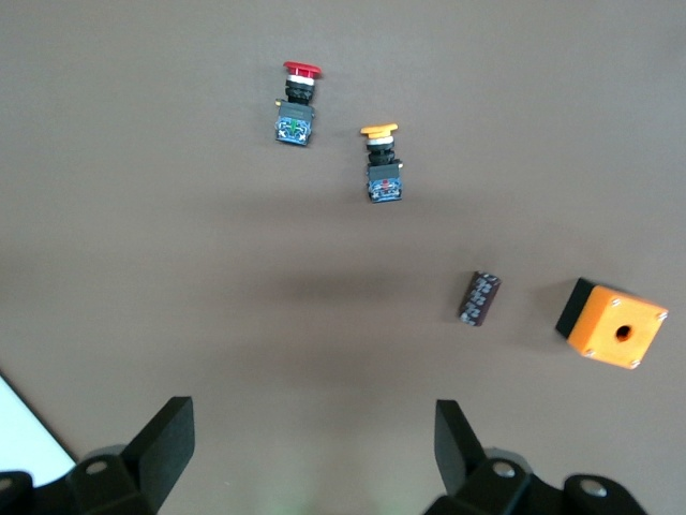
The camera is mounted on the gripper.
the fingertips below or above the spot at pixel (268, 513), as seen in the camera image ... Above.
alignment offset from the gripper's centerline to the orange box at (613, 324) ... Right by 317mm / down by 49mm.
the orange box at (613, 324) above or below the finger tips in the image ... Above.
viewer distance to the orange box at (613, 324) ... 466mm.
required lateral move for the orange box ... Right.
